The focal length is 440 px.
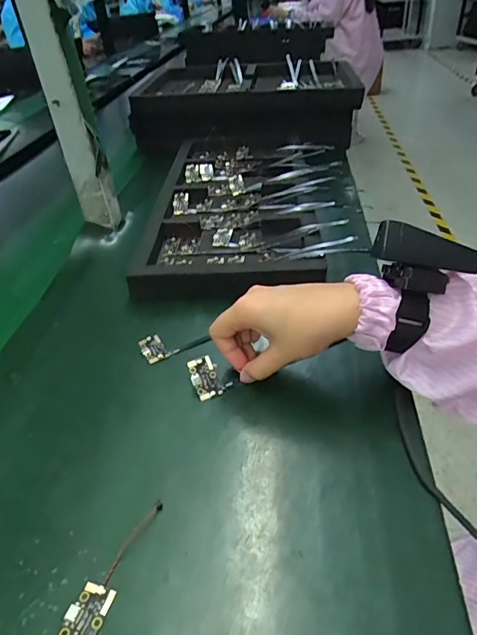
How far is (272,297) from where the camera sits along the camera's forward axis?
34.3 cm

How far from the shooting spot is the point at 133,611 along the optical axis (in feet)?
0.849

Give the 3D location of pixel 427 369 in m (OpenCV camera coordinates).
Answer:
(0.147, 0.040, 0.343)

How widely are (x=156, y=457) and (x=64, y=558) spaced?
0.087 metres

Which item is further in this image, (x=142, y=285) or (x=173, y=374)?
(x=142, y=285)

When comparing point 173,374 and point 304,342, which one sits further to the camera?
point 173,374

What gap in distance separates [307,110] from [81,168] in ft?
1.565

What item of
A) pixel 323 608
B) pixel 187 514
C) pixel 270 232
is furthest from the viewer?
pixel 270 232

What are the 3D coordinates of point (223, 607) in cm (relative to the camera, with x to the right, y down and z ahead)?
(-0.9, 17.0, 25.7)

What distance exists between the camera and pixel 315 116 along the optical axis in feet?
2.785

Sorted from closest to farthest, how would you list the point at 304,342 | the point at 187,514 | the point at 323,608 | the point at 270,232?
the point at 323,608
the point at 187,514
the point at 304,342
the point at 270,232

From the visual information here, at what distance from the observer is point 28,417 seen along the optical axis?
0.374m

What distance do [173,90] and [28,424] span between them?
0.759 meters

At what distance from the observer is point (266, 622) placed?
0.249 meters

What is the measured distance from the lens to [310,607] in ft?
0.838

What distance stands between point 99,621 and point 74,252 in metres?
0.438

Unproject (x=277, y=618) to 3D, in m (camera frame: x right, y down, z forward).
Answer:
(0.022, 0.172, 0.251)

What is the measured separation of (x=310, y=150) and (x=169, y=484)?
0.628m

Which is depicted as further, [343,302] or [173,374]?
[173,374]

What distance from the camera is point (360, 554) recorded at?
10.97 inches

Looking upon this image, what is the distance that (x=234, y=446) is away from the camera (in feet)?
1.124

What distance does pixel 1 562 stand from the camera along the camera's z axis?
284 mm

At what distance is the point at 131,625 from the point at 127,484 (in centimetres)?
9.1
